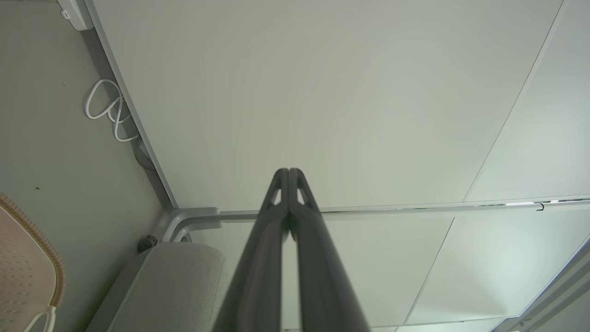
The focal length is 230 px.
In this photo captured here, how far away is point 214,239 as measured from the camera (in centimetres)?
102.7

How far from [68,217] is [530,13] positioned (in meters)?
1.264

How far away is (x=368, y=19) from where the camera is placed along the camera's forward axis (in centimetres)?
55.6

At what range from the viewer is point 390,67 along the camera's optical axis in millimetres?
619

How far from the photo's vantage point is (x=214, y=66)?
613 millimetres

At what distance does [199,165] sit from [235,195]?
178mm

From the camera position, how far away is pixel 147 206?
83.1cm

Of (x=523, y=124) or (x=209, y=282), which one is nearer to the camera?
(x=209, y=282)

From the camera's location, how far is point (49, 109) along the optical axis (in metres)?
0.485

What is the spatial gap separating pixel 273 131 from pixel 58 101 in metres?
0.539

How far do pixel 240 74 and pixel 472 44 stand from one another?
0.631 metres

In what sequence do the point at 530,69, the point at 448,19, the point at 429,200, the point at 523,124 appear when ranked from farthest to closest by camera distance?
the point at 429,200
the point at 523,124
the point at 530,69
the point at 448,19

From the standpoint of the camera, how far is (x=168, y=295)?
1.779ft

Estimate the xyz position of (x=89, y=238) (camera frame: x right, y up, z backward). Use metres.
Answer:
(-0.545, -0.214, -0.575)

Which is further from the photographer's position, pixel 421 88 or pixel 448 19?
pixel 421 88

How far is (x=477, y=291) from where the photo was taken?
1.255m

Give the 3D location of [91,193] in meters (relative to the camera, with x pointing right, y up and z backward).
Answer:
(-0.551, -0.097, -0.594)

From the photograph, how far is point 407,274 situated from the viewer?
1.142m

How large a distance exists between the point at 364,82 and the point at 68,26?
786 mm

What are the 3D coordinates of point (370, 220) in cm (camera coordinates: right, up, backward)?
(31.4, -25.4, -92.4)

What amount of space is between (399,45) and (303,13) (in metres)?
0.264

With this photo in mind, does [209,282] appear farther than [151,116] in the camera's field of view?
No

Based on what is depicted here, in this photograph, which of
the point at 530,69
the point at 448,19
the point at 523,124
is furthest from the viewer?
the point at 523,124
